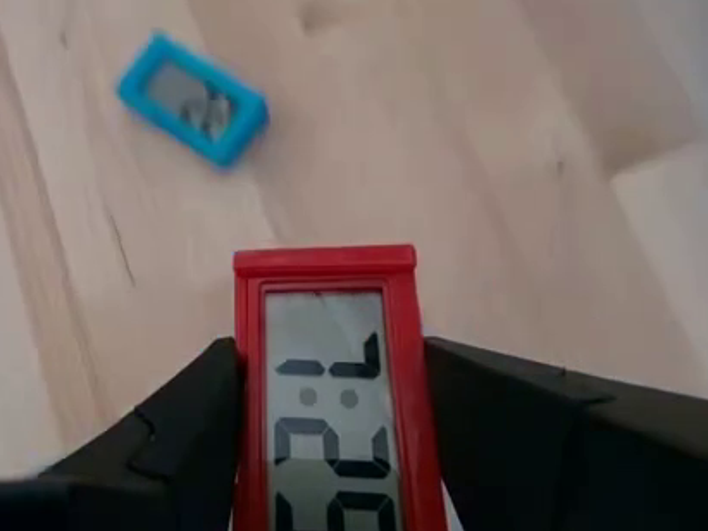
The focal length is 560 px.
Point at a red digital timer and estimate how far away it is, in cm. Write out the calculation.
Position in the image: (328, 414)
Edge pixels: (245, 413), (431, 413)
Size in pixels = 431 − 245 = 186 px
Physical size ≈ 3.1 cm
Depth = focal length × physical size / size in pixels = 560 × 3.1 / 186 = 9.3 cm
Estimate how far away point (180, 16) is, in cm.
27.2
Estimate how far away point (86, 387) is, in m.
0.247
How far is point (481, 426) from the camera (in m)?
0.078
